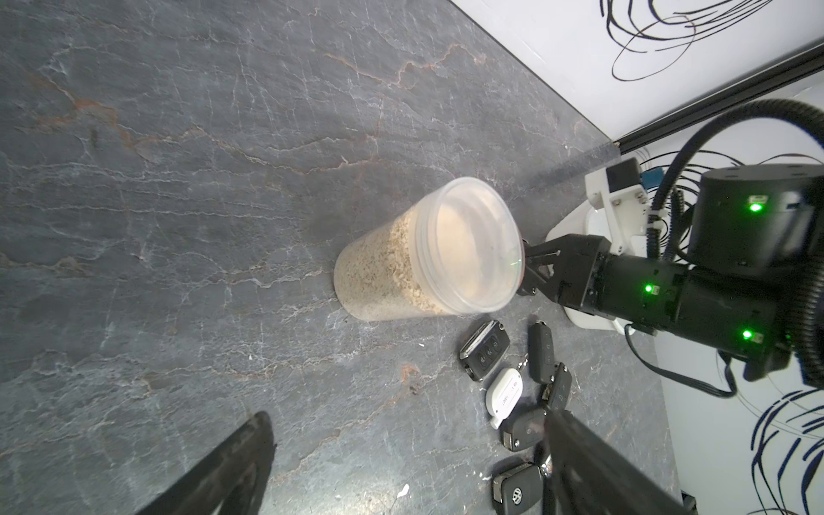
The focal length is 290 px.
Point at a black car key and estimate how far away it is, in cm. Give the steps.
Pixel: (482, 352)
Opposite edges: (470, 337), (499, 361)
Apparent size = √((499 - 470)² + (361 - 337)²) = 38 px
Physical size ≈ 3.6 cm
Depth = focal length · physical size / apparent size = 290 · 3.6 / 38 = 27.5 cm
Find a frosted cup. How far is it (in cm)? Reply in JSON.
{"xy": [436, 263], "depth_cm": 12.6}
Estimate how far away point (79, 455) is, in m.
0.135
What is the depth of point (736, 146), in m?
0.583
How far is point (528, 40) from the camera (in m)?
0.487
